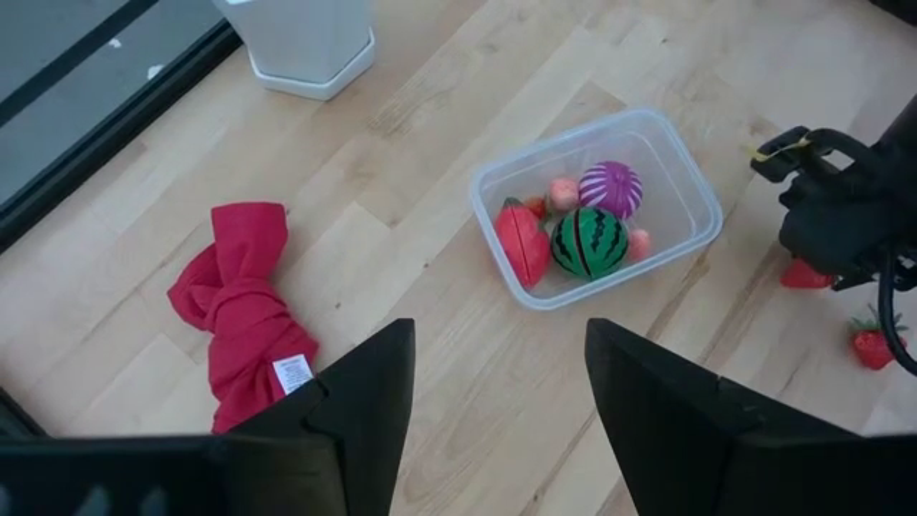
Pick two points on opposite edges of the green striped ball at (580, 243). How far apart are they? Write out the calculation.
True span ≈ 5.9 cm
Endpoints: (552, 243), (626, 243)
Apparent span = 626 - 552 = 74 px
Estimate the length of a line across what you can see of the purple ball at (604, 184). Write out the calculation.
True span ≈ 5.2 cm
Endpoints: (582, 177), (640, 197)
Apparent span = √((640 - 582)² + (197 - 177)²) = 61 px
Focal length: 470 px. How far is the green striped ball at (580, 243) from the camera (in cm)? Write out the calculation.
Depth = focal length · true span / apparent span = 470 · 5.9 / 74 = 37.5 cm
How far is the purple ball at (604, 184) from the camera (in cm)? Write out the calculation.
Depth = focal length · true span / apparent span = 470 · 5.2 / 61 = 40.1 cm
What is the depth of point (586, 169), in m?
0.421
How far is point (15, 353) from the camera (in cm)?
38.9
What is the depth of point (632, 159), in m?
0.412
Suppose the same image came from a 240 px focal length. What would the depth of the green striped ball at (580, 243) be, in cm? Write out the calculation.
Depth = focal length · true span / apparent span = 240 · 5.9 / 74 = 19.1 cm
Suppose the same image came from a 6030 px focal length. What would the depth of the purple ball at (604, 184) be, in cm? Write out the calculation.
Depth = focal length · true span / apparent span = 6030 · 5.2 / 61 = 514.0 cm
